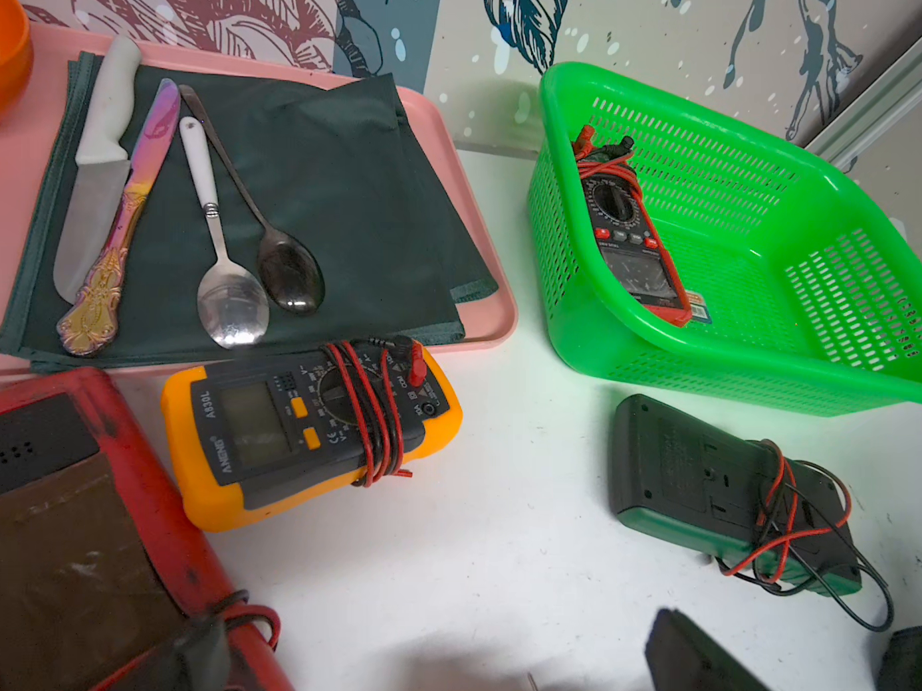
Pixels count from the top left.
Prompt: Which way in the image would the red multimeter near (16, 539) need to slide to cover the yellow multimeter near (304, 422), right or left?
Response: Right.

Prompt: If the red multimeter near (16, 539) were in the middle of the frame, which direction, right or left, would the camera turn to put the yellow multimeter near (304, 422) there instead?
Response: Right.

